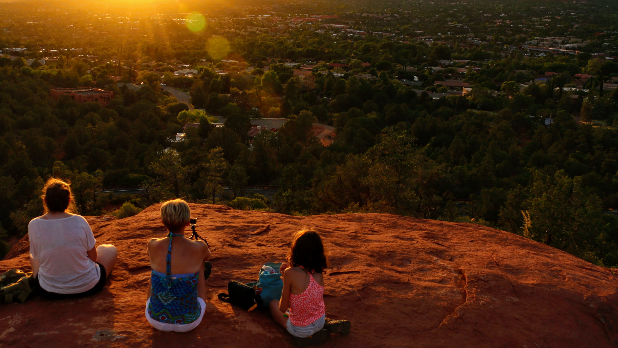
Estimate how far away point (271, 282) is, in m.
4.180
